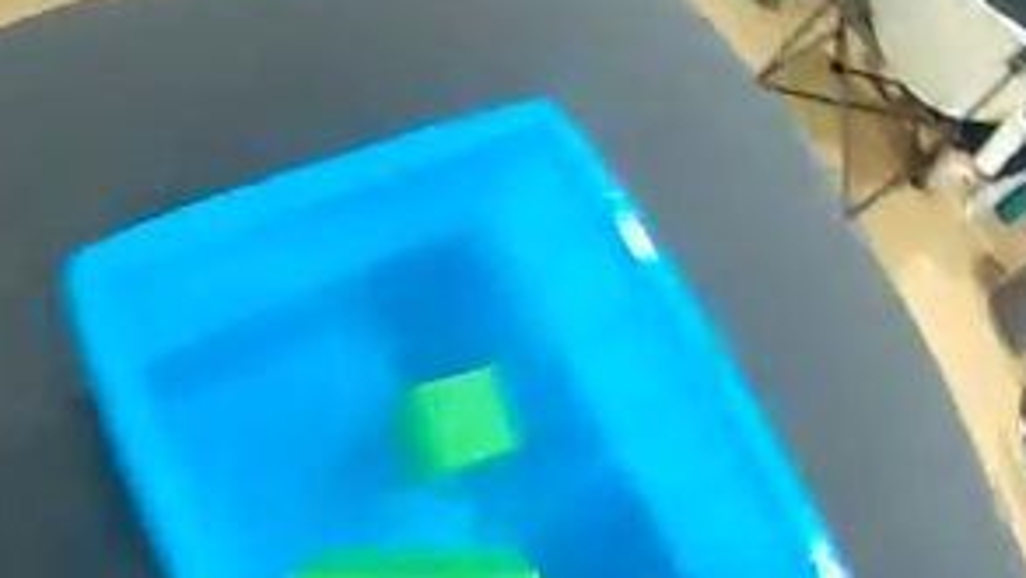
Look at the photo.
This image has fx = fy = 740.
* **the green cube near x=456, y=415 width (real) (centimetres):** 3.3
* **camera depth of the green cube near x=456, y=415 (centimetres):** 23.5
